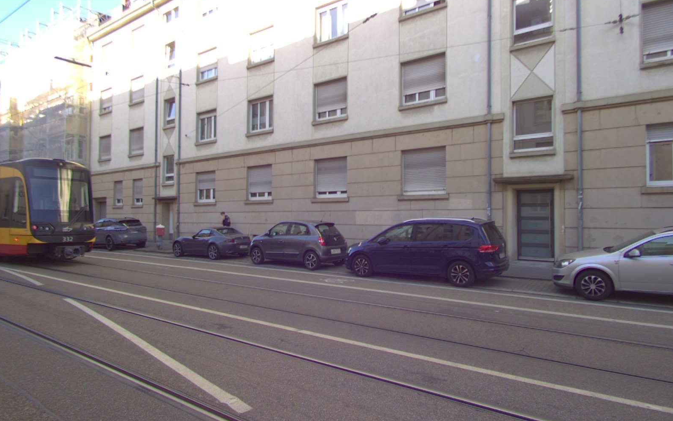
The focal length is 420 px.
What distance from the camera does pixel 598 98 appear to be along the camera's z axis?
1233 centimetres

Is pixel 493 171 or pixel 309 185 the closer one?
pixel 493 171

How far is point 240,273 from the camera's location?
39.4ft

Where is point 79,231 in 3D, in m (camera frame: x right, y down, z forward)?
(-7.97, 0.64, 12.70)

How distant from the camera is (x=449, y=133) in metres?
14.8

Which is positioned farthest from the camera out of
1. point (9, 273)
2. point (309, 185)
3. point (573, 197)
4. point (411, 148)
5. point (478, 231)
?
point (309, 185)

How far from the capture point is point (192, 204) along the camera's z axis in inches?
905

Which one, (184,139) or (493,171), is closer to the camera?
(493,171)

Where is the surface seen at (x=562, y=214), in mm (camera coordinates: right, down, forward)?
(6603, 117, 12852)

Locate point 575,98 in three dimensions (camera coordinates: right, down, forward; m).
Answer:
(6.92, -3.16, 12.72)

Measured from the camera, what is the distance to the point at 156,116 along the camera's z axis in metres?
25.2

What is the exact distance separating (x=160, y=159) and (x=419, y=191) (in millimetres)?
16753

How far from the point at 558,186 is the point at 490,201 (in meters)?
1.92

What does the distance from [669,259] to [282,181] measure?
1408cm

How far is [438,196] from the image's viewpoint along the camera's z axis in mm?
14906

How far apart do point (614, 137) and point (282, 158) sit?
12364mm

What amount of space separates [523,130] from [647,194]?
5.80 m

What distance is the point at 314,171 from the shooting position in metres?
18.2

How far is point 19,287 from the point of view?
8946mm

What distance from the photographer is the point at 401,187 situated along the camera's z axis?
15823 millimetres

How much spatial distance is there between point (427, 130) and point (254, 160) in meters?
8.72

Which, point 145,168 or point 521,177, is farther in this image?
point 145,168

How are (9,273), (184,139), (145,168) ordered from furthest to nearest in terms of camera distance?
(145,168) → (184,139) → (9,273)
